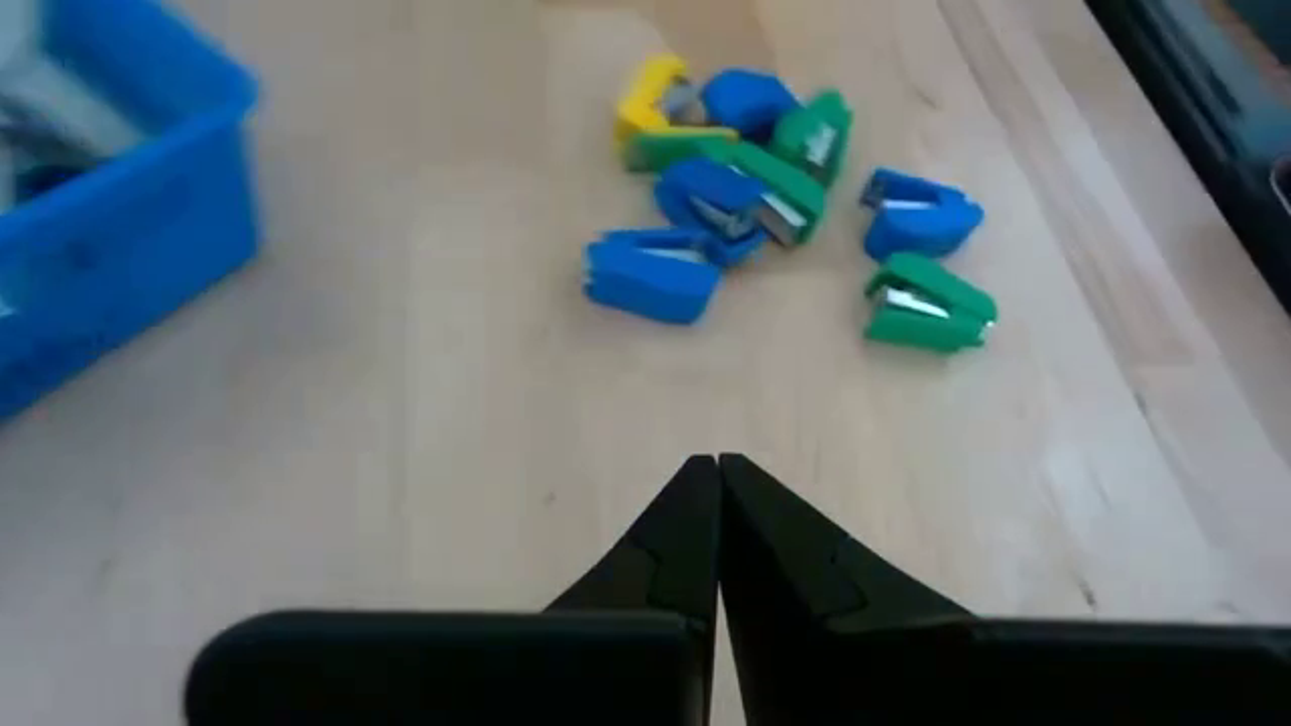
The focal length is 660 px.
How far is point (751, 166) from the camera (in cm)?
21.2
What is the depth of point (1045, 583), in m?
0.179
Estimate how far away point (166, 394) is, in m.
0.165
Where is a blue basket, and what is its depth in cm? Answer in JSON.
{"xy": [124, 243], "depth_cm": 14.2}
